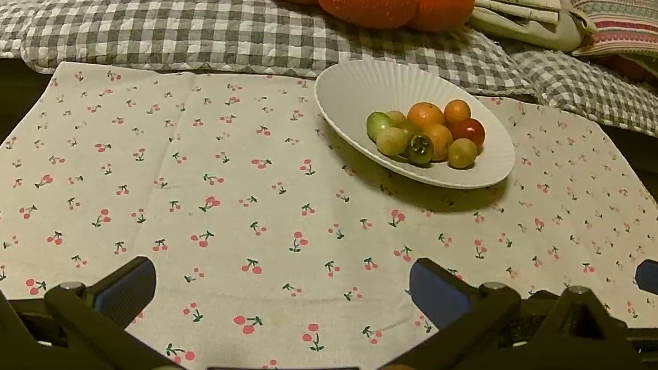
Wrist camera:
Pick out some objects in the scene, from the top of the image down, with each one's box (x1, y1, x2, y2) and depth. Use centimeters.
white plate: [315, 60, 515, 189]; 38.9 cm
cherry tomato: [444, 99, 471, 126]; 36.8 cm
cherry tomato: [407, 102, 445, 131]; 36.8 cm
cherry tomato: [366, 112, 395, 142]; 34.5 cm
cherry tomato: [450, 118, 485, 148]; 34.0 cm
cherry tomato: [424, 125, 453, 162]; 34.1 cm
cherry tomato: [376, 127, 408, 157]; 31.9 cm
cherry tomato: [404, 134, 433, 167]; 32.1 cm
cherry tomato: [448, 138, 478, 169]; 32.5 cm

